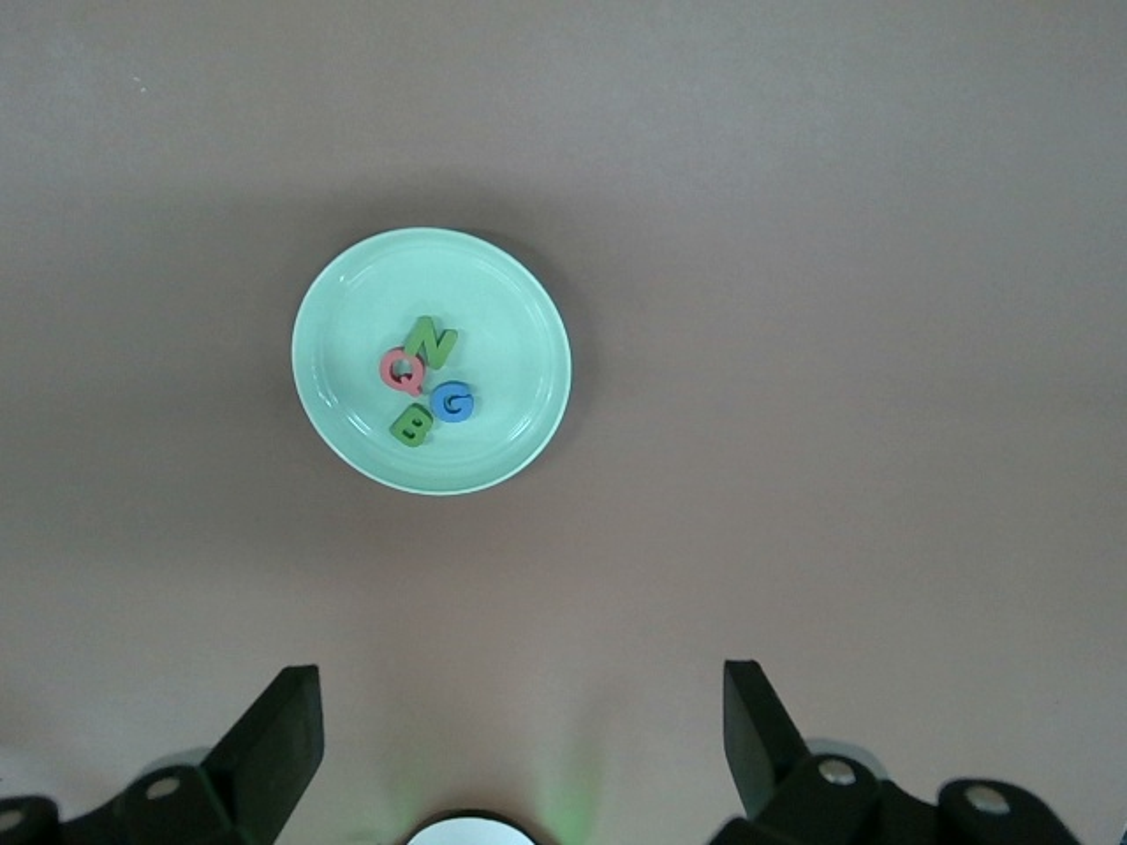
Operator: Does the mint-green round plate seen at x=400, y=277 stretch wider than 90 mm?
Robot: yes
